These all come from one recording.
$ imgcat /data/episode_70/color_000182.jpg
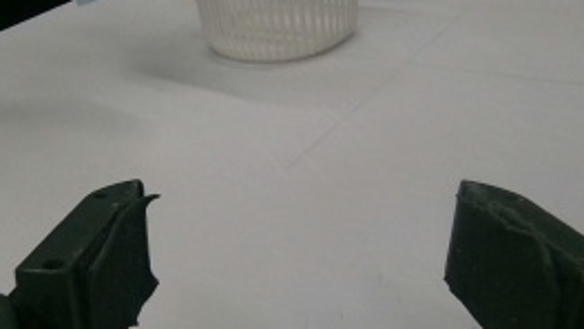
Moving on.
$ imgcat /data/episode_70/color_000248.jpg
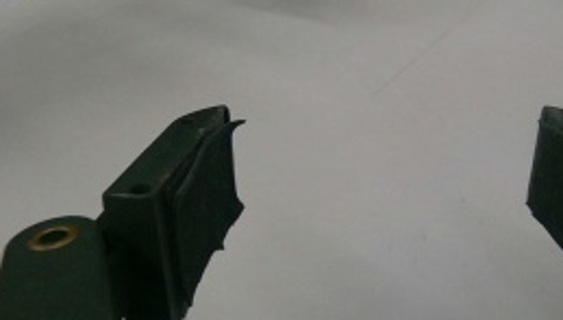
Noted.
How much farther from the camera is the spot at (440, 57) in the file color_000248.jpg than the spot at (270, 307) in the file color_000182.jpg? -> 3.0 inches.
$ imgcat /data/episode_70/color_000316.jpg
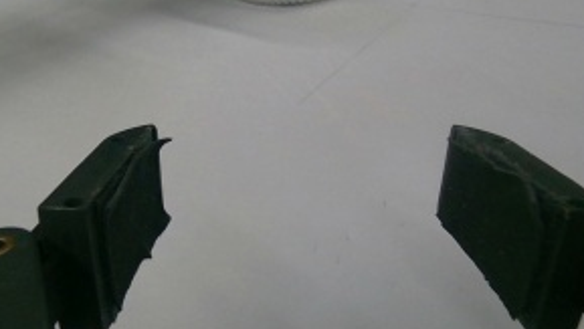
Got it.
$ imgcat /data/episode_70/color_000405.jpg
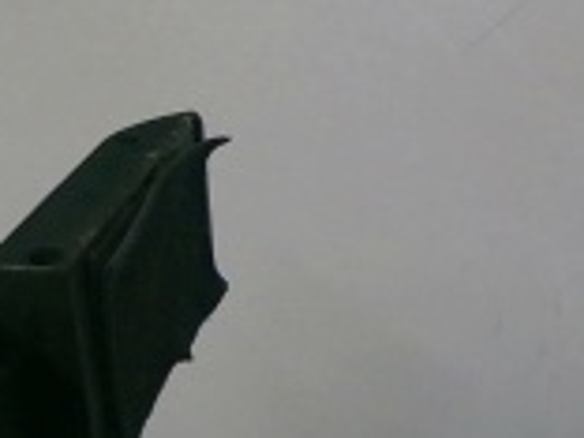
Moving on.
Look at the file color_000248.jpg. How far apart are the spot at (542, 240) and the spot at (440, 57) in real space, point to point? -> Approximately 5.1 inches.
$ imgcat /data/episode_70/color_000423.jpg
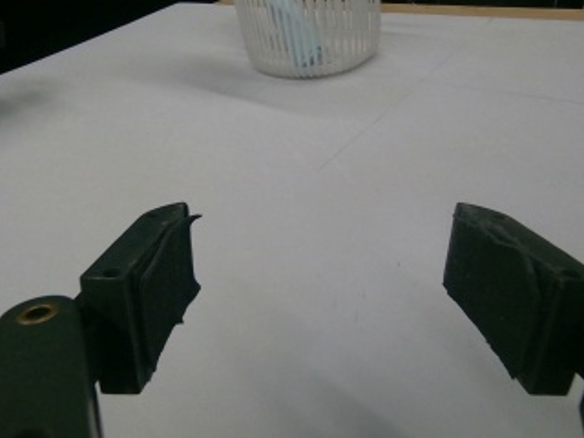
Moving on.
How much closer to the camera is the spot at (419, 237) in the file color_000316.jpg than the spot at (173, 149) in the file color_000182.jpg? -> 4.4 inches.
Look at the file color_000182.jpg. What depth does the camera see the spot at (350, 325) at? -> Approximately 6.5 inches.
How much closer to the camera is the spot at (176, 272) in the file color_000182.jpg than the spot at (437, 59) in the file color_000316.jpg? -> 2.3 inches.
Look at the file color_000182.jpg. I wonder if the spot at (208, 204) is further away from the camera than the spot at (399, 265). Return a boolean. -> True
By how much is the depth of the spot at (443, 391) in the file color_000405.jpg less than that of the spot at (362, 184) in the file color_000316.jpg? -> 1.4 inches.
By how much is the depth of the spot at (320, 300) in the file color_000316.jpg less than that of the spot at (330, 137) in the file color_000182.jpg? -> 4.4 inches.
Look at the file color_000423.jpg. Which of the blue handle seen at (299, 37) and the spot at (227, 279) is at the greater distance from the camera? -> The blue handle seen at (299, 37).
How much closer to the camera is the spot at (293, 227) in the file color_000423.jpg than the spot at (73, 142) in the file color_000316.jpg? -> 1.8 inches.
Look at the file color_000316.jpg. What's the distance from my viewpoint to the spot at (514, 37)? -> Approximately 10.2 inches.
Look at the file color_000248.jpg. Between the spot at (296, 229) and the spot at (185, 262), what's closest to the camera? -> The spot at (185, 262).
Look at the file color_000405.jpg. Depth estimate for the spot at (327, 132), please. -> Approximately 8.7 inches.
